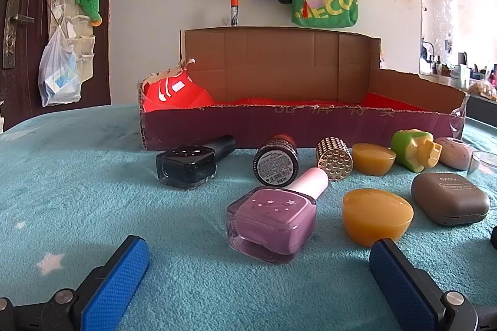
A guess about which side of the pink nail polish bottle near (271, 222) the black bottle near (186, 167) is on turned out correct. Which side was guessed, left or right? left
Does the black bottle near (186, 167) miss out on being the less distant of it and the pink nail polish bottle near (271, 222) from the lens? yes
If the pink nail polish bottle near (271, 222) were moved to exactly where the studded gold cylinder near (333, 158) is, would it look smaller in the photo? yes
